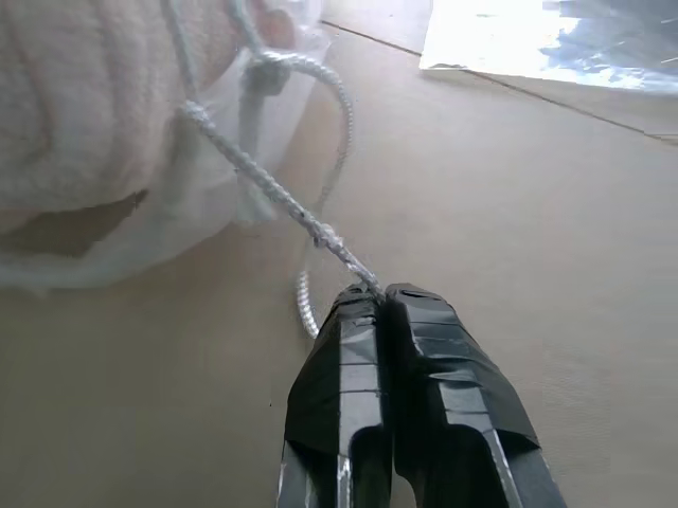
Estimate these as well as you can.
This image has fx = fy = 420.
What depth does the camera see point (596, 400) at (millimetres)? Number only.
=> 108
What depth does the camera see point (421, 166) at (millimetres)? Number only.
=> 165
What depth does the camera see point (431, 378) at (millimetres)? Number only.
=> 62
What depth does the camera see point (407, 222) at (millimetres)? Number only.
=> 148
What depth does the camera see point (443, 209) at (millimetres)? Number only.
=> 153
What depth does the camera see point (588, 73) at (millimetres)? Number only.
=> 199
